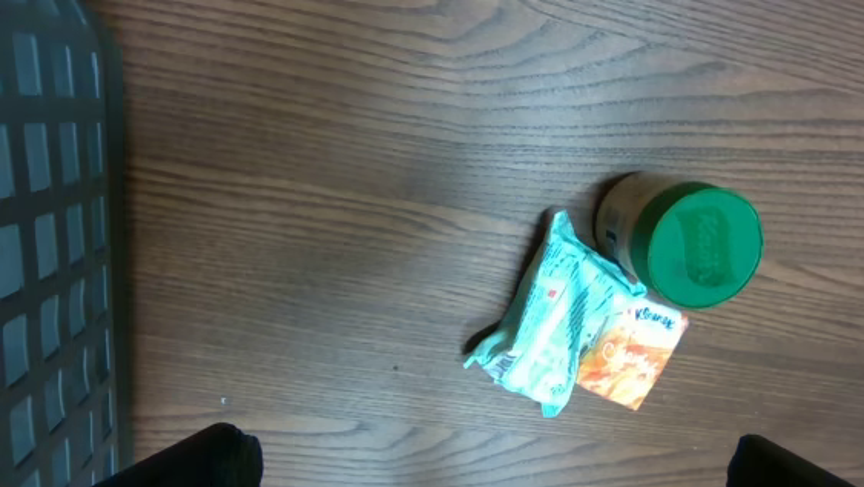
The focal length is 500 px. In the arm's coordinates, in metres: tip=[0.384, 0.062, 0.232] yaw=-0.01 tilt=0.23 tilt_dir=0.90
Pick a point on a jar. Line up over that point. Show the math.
Jar: pixel (677, 229)
Going straight down, the gripper lands at: (438, 230)
Gap right in the image ≈ 0.118 m
Gap up in the image ≈ 0.014 m
Image right, in the arm's axes = (cos(yaw), sin(yaw)) = (cos(-0.01), sin(-0.01)) = (1.000, -0.010)
Image up, in the arm's axes = (-sin(yaw), cos(yaw)) = (0.010, 1.000)
Move = gap right × image right + gap up × image up = 0.118 × (1.000, -0.010) + 0.014 × (0.010, 1.000) = (0.118, 0.013) m
Target = tip + move = (0.384, 0.062) + (0.118, 0.013) = (0.502, 0.075) m
Distance to move = √(0.118² + 0.013²) = 0.119 m
Already lined up (within 0.02 m)? 0.119 ≥ 0.02, so no
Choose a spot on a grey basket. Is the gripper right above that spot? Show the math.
Grey basket: pixel (63, 358)
Going straight down, the gripper lands at: (438, 230)
Gap right in the image ≈ -0.175 m
Gap up in the image ≈ -0.041 m
Image right, in the arm's axes = (cos(yaw), sin(yaw)) = (cos(-0.01), sin(-0.01)) = (1.000, -0.010)
Image up, in the arm's axes = (-sin(yaw), cos(yaw)) = (0.010, 1.000)
Move = gap right × image right + gap up × image up = -0.175 × (1.000, -0.010) + (-0.041) × (0.010, 1.000) = (-0.175, -0.039) m
Target = tip + move = (0.384, 0.062) + (-0.175, -0.039) = (0.209, 0.023) m
Distance to move = √((-0.175)² + (-0.039)²) = 0.179 m
Lined up (within 0.02 m)? 0.179 ≥ 0.02, so no
